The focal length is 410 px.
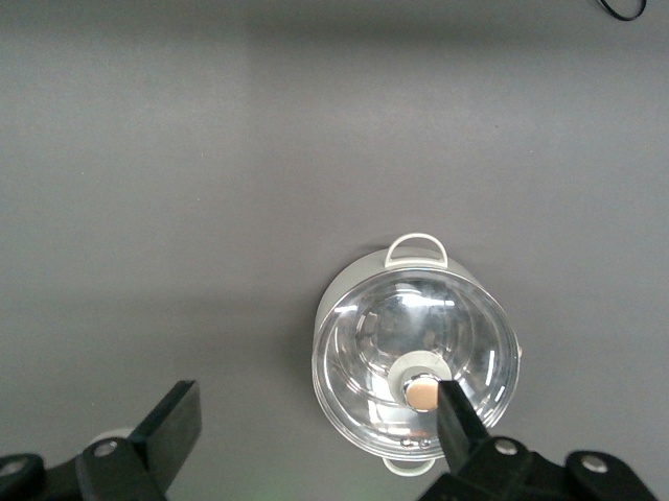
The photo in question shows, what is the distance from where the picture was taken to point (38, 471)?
9.9cm

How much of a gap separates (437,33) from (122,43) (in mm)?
415

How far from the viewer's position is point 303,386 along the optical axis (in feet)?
2.008

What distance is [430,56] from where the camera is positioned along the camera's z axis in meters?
0.532

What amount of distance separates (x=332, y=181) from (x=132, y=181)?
28.0 cm

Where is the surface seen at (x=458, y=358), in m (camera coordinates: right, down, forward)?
(0.163, 0.144, 0.544)

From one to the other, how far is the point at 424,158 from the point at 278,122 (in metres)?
0.205

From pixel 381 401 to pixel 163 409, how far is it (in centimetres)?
43.7

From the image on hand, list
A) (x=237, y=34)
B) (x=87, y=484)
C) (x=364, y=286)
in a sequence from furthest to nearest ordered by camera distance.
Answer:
(x=237, y=34) → (x=364, y=286) → (x=87, y=484)

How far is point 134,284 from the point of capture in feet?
1.919

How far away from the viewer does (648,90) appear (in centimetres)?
53.7

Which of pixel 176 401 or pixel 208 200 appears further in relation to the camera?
pixel 208 200

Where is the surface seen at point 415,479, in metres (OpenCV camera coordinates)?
(0.125, 0.364, 0.641)

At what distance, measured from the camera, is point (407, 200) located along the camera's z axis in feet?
1.849

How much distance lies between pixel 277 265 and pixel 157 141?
0.237m

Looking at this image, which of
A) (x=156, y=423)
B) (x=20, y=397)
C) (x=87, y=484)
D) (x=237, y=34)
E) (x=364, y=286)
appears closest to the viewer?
(x=87, y=484)

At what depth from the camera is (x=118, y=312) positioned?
0.593 metres

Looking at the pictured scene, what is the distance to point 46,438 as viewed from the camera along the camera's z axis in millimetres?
627

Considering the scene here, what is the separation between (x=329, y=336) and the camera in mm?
473

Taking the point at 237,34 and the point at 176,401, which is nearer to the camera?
the point at 176,401

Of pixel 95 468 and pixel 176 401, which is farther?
pixel 176 401

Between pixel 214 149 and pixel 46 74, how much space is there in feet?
0.797

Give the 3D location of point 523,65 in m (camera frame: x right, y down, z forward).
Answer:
(0.247, -0.249, 0.533)
